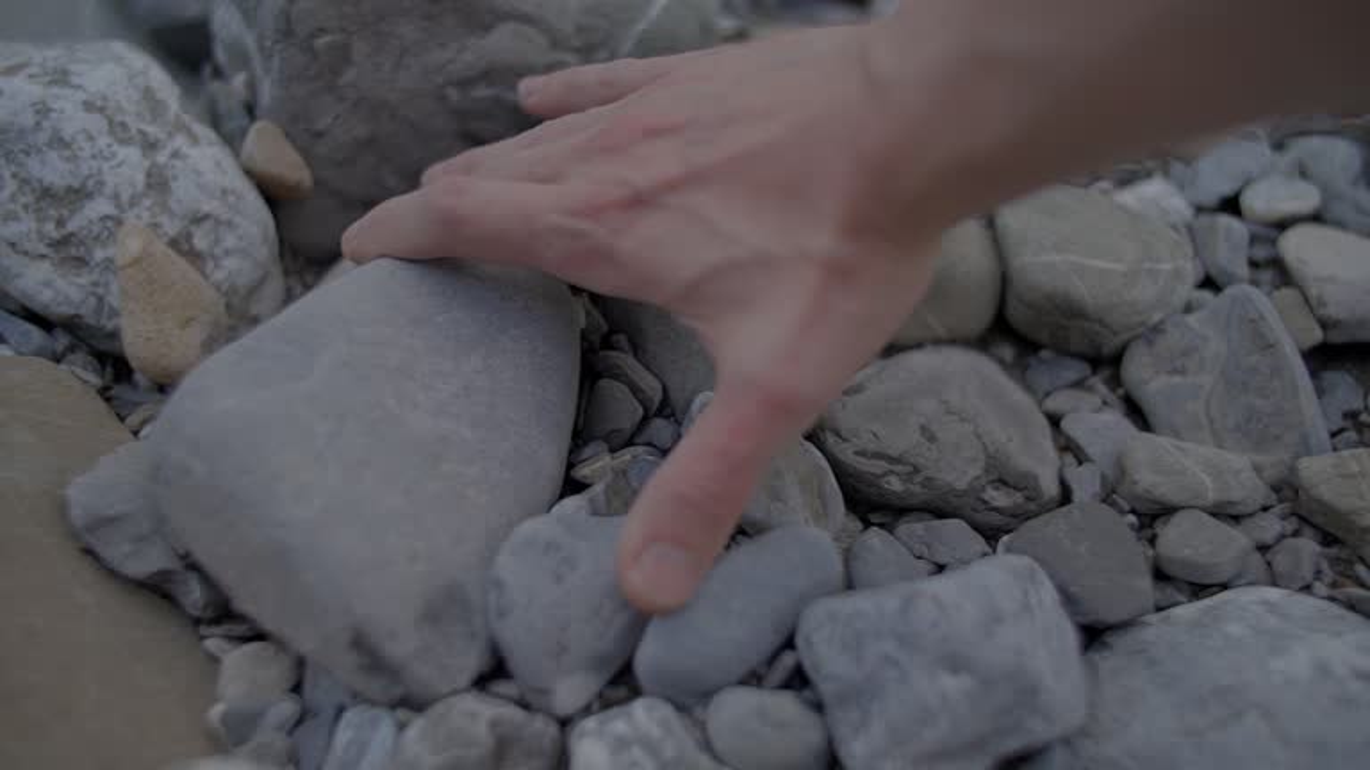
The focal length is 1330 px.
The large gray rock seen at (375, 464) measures 12.3 cm across.
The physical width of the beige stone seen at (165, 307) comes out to 3.6 cm.
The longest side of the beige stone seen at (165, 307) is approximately 5.5 cm.
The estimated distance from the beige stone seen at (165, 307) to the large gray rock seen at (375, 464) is 14.0 cm.
